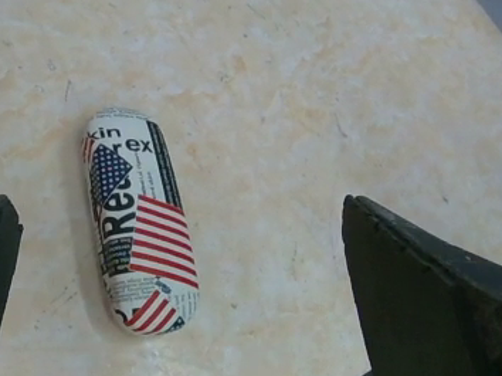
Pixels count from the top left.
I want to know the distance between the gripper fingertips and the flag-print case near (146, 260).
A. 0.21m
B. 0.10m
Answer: A.
